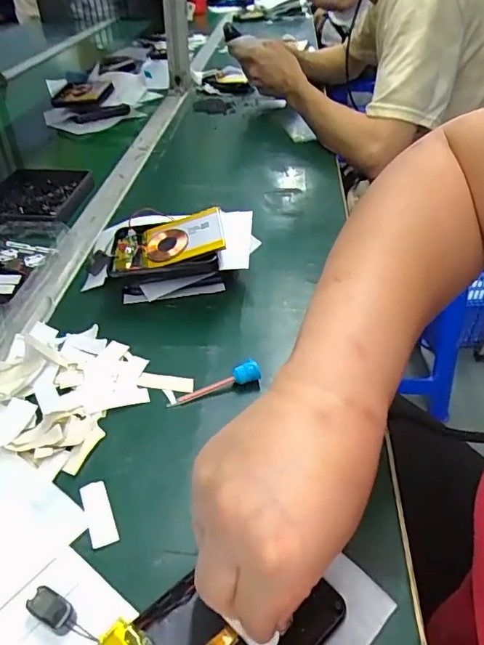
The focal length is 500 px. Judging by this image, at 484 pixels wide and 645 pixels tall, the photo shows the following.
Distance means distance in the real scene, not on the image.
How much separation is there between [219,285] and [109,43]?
1.907 meters

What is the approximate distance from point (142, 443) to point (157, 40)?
159.9 cm

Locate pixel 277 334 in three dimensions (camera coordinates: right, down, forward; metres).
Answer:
(0.033, 0.011, 0.457)

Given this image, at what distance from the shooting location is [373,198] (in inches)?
12.73

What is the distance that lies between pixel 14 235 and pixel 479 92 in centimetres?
74.5

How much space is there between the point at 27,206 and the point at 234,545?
0.573m

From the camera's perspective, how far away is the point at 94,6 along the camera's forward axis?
2.036 metres

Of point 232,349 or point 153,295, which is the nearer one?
point 232,349

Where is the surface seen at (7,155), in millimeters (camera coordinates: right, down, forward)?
(-531, -378, 1132)

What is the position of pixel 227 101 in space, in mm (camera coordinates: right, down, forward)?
(-31, -465, 1048)

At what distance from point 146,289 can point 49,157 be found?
899 millimetres

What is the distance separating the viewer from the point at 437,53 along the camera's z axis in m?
0.735

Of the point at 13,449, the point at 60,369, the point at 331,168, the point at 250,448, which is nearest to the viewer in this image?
the point at 250,448

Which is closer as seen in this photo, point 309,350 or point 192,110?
point 309,350

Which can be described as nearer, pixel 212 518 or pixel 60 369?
pixel 212 518

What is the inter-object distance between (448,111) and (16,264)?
67.8 centimetres

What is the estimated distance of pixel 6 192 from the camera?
2.213 feet

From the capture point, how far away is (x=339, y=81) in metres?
1.235

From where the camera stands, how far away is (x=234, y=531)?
19.9 centimetres

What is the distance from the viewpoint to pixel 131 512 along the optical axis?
1.040 feet

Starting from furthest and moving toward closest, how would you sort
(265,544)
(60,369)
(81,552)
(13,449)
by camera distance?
(60,369)
(13,449)
(81,552)
(265,544)

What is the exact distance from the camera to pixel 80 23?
2.059m

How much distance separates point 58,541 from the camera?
299 millimetres
